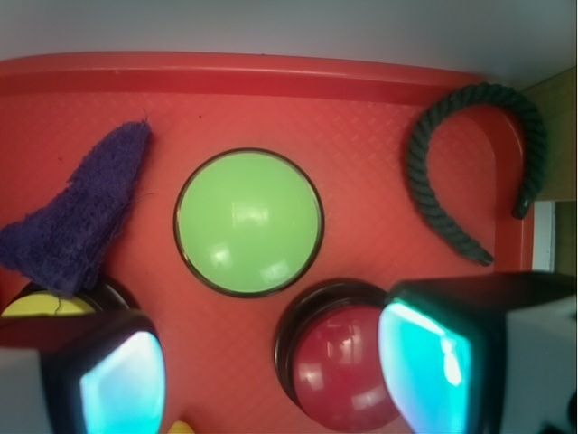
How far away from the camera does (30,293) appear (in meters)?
0.148

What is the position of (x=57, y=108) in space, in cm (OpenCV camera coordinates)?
(-13.7, -7.1, 17.7)

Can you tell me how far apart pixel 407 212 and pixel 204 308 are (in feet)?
0.462

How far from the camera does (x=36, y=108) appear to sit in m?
0.176

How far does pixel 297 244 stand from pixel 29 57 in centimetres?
19.8

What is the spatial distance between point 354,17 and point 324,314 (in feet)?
0.492

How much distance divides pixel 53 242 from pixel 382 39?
20.5 cm

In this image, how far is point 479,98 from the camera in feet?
0.549

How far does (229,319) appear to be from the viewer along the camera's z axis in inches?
7.17

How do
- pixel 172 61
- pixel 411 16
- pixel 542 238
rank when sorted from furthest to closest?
pixel 542 238
pixel 172 61
pixel 411 16

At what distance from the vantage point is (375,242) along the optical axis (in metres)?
0.187

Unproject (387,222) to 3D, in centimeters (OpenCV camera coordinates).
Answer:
(7.2, 0.1, 18.8)

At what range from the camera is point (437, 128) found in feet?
0.624

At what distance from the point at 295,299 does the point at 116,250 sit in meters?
0.114

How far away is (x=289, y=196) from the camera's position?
0.152 meters

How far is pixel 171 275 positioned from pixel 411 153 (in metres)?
0.163

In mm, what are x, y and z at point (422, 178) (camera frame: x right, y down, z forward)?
(89, -26, 176)

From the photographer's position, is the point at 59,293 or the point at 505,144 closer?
the point at 59,293

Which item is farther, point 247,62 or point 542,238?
point 542,238

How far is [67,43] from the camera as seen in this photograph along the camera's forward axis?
0.518 ft

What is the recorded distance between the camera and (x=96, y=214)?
6.14 inches

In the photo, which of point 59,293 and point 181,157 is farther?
point 181,157

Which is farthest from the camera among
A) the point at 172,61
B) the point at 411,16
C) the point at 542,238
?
the point at 542,238
